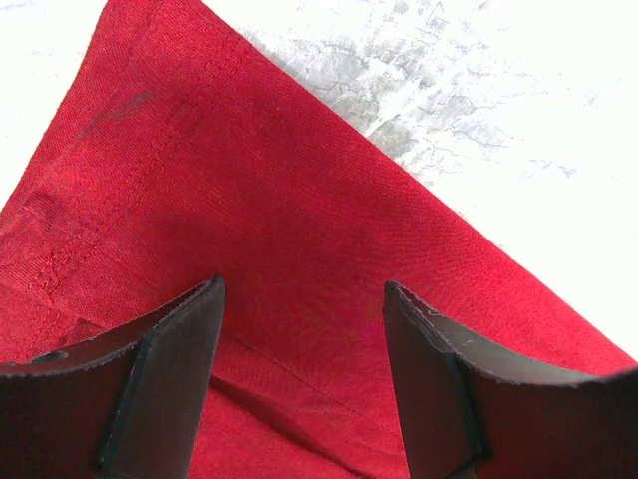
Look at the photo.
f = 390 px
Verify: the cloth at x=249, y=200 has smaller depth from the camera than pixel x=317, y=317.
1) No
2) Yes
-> 2
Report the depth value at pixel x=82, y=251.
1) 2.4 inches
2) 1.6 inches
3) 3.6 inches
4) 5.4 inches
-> 4
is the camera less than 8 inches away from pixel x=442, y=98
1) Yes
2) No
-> 1
